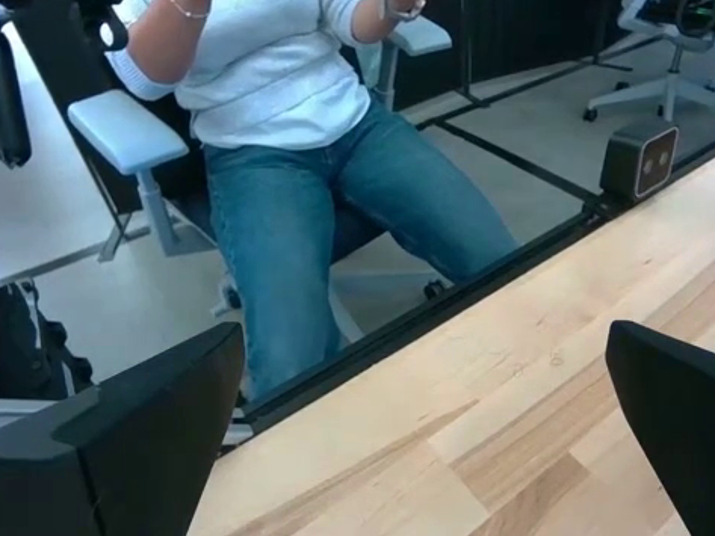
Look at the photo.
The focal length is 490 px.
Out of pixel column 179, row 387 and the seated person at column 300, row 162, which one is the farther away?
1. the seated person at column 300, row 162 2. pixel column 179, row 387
1
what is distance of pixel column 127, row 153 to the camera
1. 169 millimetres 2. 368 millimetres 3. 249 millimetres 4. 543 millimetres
4
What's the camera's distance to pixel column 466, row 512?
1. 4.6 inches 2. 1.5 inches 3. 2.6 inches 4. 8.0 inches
4
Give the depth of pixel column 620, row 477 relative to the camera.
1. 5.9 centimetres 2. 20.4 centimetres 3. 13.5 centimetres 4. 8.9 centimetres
2
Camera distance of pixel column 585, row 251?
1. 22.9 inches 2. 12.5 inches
2
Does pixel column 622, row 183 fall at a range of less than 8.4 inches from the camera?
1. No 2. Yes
1
